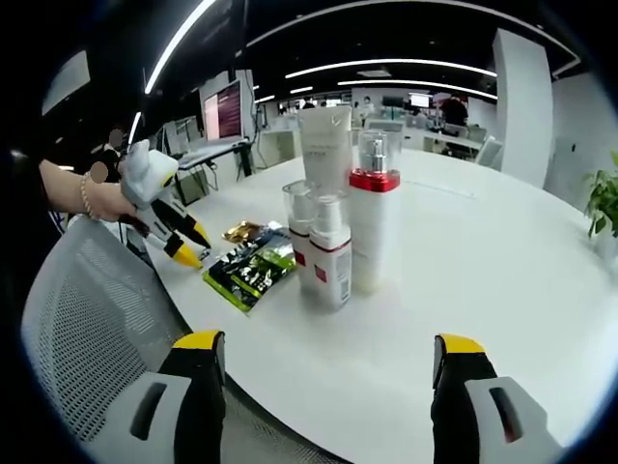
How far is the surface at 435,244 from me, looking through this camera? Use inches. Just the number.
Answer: 11.2
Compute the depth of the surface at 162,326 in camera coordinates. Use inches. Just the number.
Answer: 7.7
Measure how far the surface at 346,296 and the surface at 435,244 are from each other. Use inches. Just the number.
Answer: 7.1
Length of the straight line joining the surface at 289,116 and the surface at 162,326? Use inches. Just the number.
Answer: 137.7
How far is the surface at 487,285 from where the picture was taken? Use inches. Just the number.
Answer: 7.9
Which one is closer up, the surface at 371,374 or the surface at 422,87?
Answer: surface at 371,374
